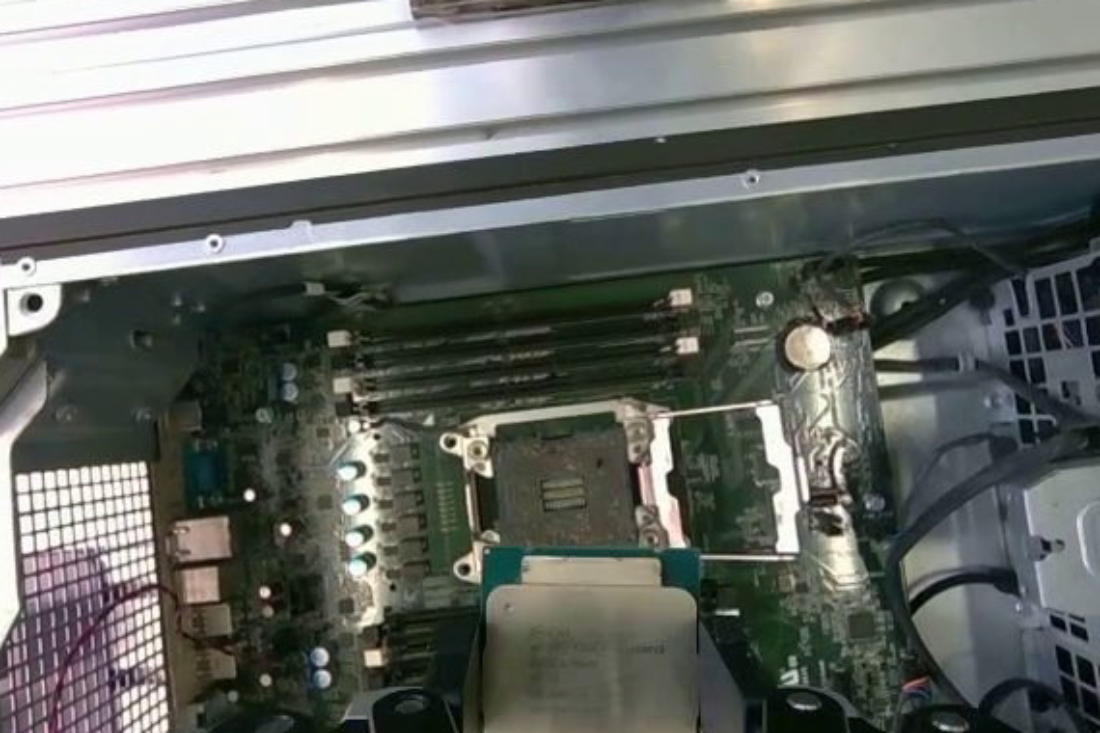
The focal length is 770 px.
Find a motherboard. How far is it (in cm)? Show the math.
Pixel: (363, 442)
Edges: (173, 537), (885, 488)
Size in pixels = √((885 - 173)² + (537 - 488)²) = 714 px
Actual size ≈ 30.1 cm
Depth = focal length · actual size / size in pixels = 770 · 30.1 / 714 = 32.5 cm
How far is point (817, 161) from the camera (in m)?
0.19
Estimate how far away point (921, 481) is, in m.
0.34
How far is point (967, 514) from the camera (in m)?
0.34
